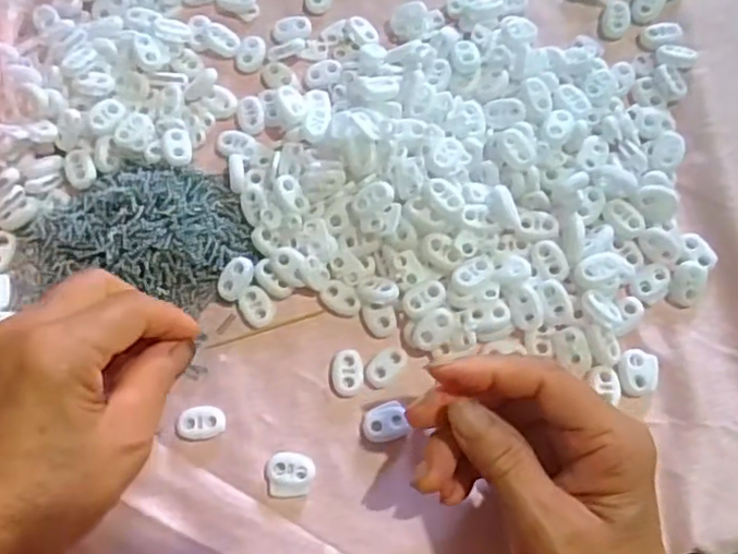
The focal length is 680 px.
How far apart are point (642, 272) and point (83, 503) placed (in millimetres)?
274

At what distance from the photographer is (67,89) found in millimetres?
372

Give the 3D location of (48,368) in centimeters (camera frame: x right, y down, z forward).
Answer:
(-11.6, 3.3, 24.8)

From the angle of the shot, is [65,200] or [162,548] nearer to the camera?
[162,548]

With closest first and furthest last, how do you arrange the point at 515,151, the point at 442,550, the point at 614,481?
the point at 614,481 < the point at 442,550 < the point at 515,151

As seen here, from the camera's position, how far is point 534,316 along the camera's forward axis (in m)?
0.329

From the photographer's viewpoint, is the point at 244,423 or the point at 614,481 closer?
the point at 614,481

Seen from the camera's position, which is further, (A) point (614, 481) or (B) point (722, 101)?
(B) point (722, 101)

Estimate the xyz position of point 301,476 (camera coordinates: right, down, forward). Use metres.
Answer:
(-0.031, 0.092, 0.316)

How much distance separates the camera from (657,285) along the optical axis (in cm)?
33.9

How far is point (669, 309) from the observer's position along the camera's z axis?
0.338 metres

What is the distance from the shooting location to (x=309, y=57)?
0.391 m

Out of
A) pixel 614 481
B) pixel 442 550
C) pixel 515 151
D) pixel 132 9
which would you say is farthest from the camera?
pixel 132 9

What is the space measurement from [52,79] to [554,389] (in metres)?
0.302

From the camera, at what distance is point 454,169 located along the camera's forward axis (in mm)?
339

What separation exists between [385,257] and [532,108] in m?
0.110

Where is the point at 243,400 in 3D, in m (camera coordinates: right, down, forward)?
(-0.061, 0.060, 0.333)

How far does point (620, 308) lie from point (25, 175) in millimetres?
310

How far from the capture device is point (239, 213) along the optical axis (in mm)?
355

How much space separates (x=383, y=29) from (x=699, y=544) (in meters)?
0.313

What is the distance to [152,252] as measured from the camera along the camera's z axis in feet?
1.116

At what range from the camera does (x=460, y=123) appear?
0.353 m

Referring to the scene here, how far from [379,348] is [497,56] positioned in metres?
0.172
